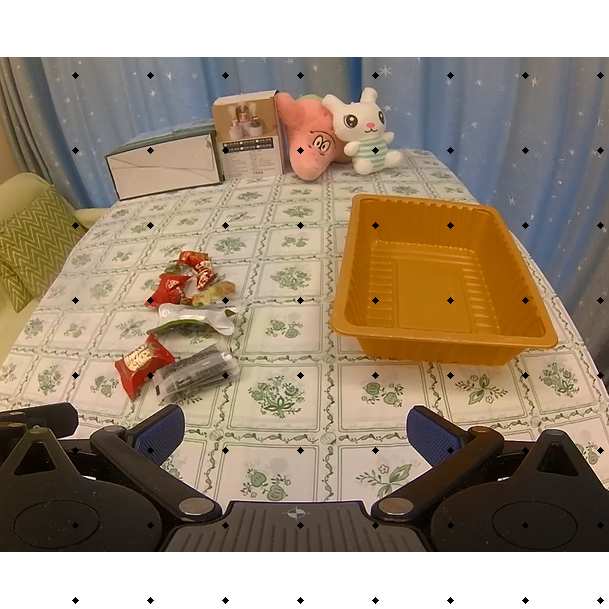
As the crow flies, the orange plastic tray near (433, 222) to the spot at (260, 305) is 28 cm.
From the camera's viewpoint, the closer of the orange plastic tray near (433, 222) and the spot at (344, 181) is the orange plastic tray near (433, 222).
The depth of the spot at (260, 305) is 41 cm.
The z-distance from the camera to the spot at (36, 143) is 107 cm.
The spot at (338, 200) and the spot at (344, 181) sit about 9 cm from each other.
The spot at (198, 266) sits 46 cm from the camera.
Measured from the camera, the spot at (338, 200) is 60 cm away.
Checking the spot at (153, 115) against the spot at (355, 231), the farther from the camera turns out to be the spot at (153, 115).
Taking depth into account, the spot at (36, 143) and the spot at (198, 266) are 142 cm apart.
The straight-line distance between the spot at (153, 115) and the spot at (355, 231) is 98 cm.
